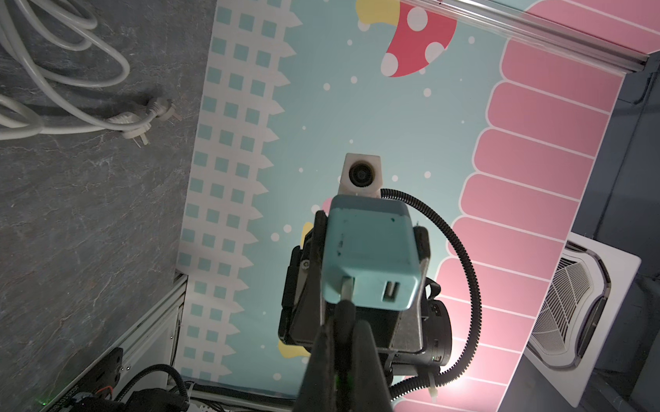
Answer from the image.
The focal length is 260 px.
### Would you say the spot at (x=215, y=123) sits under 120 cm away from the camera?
yes

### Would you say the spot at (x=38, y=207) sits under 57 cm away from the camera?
yes

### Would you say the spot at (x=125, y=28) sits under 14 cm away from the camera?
no

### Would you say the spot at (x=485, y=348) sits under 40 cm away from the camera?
no

